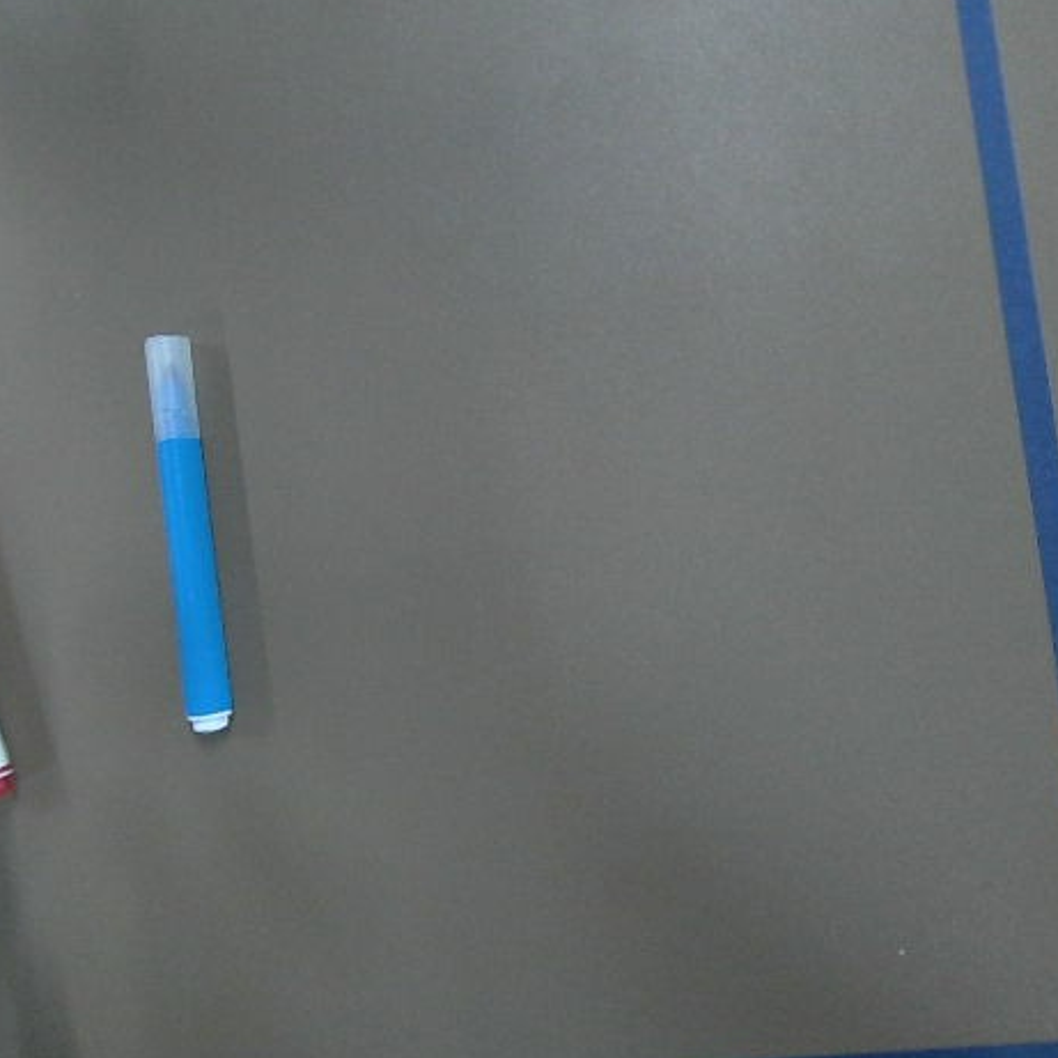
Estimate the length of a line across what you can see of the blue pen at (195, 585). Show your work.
Physical size ≈ 13.4 cm
Edges: (166, 335), (212, 731)
Size in pixels = √((212 - 166)² + (731 - 335)²) = 399 px
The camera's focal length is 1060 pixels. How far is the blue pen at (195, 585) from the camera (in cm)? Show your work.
Depth = focal length × physical size / size in pixels = 1060 × 13.4 / 399 = 35.6 cm
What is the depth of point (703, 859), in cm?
33.3
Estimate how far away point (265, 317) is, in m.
0.363
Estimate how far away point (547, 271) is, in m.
0.348
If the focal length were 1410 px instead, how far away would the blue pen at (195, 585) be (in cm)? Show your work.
Depth = focal length × physical size / size in pixels = 1410 × 13.4 / 399 = 47.4 cm
